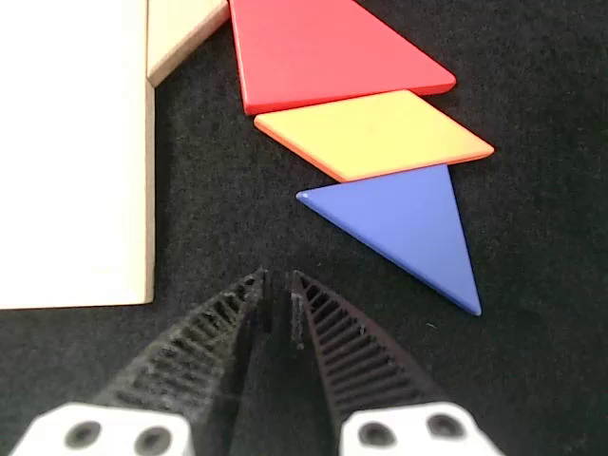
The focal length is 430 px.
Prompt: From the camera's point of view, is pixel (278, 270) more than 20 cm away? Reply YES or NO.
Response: NO

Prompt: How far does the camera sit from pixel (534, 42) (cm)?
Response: Close to 14.6 cm.

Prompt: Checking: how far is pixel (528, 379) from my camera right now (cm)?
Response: Maybe 13.7 cm.

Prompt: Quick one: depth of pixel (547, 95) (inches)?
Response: 5.7 in from the camera.

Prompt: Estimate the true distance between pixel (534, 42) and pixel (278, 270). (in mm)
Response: roughly 115 mm

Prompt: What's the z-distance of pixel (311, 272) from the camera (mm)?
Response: Around 137 mm.

